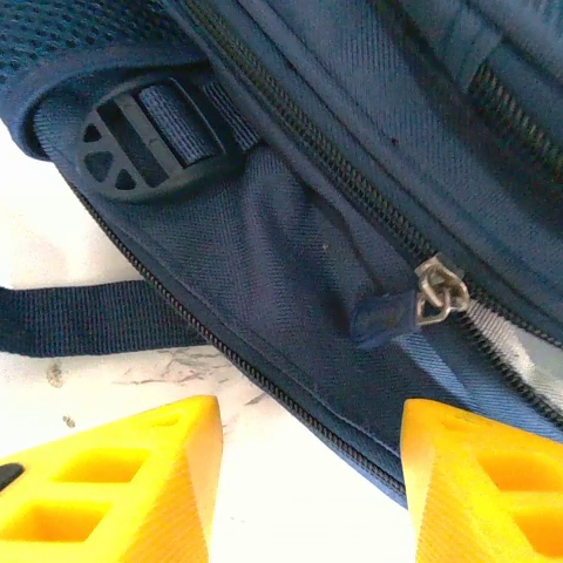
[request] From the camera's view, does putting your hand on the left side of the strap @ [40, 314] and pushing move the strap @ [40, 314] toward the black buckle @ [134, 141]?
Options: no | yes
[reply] yes
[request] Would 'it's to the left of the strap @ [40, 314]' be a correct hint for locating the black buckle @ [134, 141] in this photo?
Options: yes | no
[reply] no
